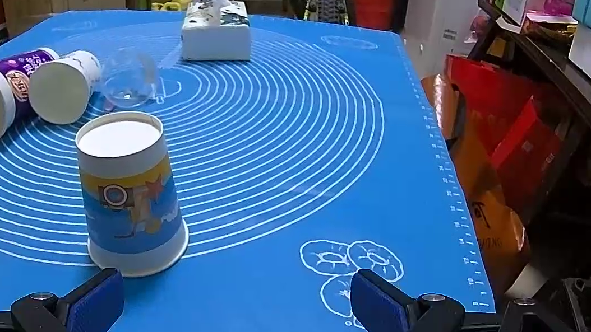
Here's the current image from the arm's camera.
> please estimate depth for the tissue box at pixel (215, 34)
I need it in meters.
The depth is 0.507 m.
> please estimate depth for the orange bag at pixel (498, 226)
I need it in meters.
The depth is 0.659 m.
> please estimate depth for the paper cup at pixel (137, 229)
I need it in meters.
The depth is 0.233 m.
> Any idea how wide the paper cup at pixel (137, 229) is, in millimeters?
Just about 54 mm.
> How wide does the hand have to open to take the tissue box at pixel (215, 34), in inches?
Something like 3.4 in.
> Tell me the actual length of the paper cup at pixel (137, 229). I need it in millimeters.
It comes to about 100 mm.
